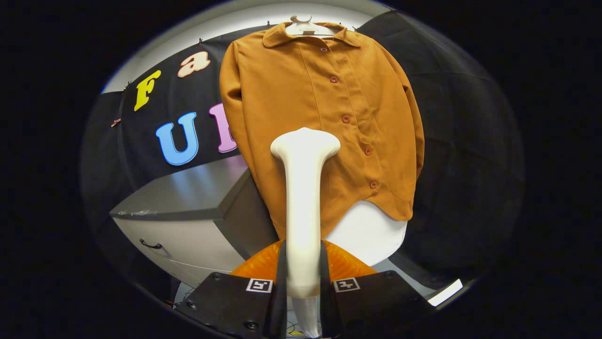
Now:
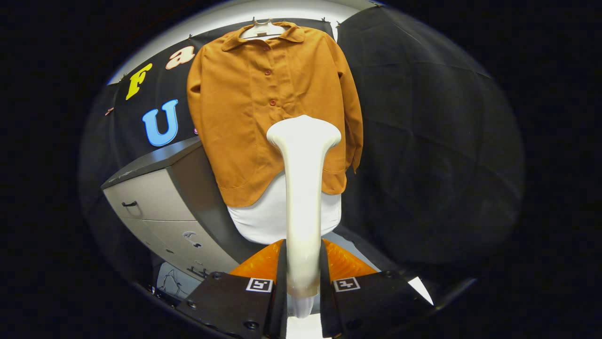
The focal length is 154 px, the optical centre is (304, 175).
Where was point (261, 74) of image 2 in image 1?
[326, 80]
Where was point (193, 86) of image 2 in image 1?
[230, 90]
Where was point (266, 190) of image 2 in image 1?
[336, 226]
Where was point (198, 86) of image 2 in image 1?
[238, 91]
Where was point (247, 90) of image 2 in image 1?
[311, 100]
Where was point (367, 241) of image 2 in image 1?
[406, 258]
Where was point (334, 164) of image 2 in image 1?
[408, 190]
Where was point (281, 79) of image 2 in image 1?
[350, 89]
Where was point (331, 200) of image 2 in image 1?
[397, 226]
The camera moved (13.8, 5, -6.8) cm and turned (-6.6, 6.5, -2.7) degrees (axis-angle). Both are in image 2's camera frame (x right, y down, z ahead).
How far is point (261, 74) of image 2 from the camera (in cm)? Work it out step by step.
Match in image 1: (326, 80)
Lens distortion: too large to triangulate
Depth ≈ 30.0 cm
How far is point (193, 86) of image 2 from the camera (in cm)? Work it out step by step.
Match in image 1: (230, 90)
Lens distortion: too large to triangulate
Depth ≈ 26.5 cm
